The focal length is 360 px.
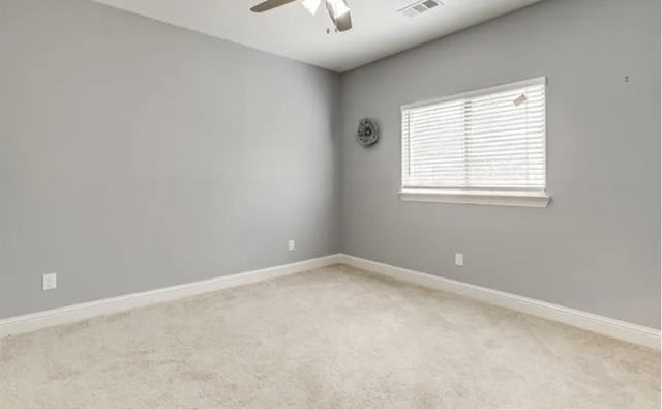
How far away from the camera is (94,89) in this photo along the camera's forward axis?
2928mm

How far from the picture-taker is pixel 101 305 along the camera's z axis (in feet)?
9.78

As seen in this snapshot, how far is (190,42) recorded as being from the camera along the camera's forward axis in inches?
135

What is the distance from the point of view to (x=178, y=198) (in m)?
3.41

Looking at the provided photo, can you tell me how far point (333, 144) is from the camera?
15.4 ft

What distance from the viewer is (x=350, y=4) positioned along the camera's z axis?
9.59 ft

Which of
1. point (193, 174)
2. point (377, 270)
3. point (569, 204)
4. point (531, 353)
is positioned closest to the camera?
point (531, 353)

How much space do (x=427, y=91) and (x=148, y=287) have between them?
3262 millimetres

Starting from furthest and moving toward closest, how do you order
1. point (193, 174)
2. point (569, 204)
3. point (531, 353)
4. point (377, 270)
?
point (377, 270) → point (193, 174) → point (569, 204) → point (531, 353)

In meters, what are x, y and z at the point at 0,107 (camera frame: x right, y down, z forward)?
(-2.32, -0.69, 2.55)

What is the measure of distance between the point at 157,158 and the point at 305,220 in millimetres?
1817

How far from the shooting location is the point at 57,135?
109 inches

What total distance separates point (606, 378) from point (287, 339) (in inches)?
75.0

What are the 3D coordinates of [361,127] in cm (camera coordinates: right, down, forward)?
(37, -93, 439)

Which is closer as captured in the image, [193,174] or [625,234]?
[625,234]

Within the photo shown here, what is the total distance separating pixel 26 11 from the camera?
8.63 ft

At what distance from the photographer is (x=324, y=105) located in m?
4.58

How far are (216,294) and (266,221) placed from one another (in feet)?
3.14

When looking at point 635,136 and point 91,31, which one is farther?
point 91,31

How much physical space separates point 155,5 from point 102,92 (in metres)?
0.83

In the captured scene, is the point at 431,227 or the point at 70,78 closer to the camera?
the point at 70,78

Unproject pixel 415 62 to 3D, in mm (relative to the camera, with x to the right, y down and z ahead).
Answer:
(884, -1491, 3809)

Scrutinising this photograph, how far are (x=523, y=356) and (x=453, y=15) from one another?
2.70 meters
